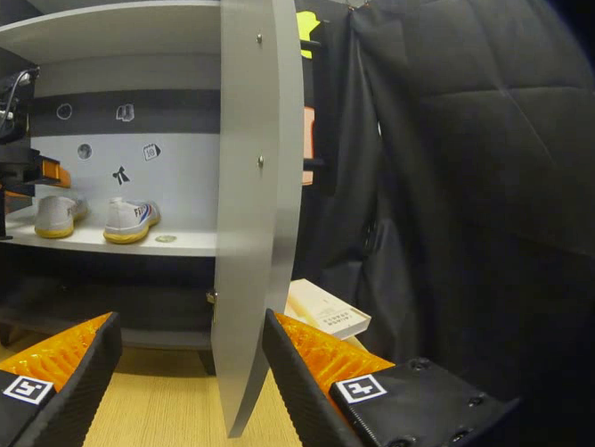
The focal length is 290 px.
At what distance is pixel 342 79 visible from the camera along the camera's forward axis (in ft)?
3.389

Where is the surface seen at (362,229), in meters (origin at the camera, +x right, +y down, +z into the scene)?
(0.263, 0.031, 1.132)

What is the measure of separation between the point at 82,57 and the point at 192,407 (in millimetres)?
882

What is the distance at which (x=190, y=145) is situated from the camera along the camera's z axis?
0.594 m

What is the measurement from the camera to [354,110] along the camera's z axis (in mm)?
1055

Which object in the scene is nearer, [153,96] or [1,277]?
[1,277]

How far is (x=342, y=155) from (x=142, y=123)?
0.753 m

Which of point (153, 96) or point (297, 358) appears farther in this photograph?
point (153, 96)

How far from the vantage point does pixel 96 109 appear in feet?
1.574

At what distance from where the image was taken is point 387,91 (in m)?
0.941

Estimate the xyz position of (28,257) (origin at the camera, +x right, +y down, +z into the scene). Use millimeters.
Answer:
(-602, 113, 435)

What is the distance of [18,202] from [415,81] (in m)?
1.214

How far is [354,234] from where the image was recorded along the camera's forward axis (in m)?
1.133

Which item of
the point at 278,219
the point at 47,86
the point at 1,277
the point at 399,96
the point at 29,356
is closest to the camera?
the point at 29,356

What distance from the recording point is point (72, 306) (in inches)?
15.85

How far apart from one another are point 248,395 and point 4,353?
1.835ft

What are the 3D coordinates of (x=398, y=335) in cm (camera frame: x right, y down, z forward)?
(40.5, 45.2, 93.0)

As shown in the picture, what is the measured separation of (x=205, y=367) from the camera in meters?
0.486

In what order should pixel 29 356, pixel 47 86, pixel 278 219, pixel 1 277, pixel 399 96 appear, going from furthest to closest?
pixel 399 96
pixel 47 86
pixel 1 277
pixel 278 219
pixel 29 356

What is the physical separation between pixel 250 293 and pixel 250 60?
0.196 metres

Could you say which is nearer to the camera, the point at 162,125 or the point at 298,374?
the point at 298,374

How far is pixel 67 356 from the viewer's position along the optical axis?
0.076 m

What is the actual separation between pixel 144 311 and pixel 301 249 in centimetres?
73.1
